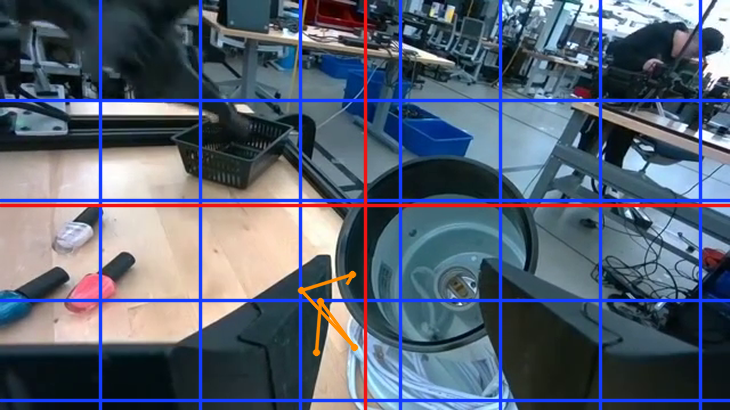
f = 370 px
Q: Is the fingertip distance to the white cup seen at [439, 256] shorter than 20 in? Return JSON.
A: {"result": true}
